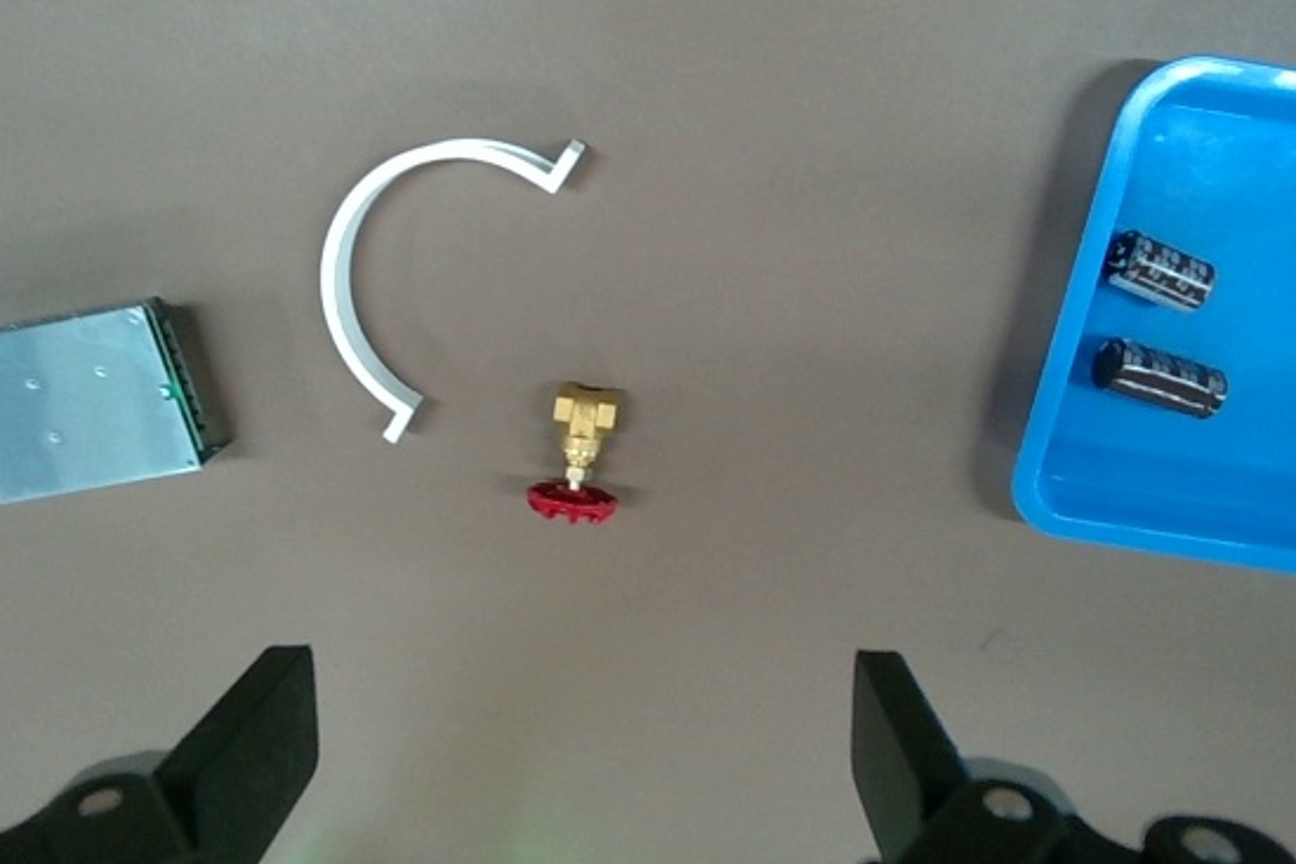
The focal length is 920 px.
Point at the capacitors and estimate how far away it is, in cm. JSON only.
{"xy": [1160, 271], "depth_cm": 46.6}
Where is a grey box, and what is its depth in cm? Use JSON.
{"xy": [74, 396], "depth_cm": 50.8}
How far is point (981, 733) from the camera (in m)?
0.593
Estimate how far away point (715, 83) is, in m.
0.479
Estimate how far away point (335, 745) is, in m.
0.618
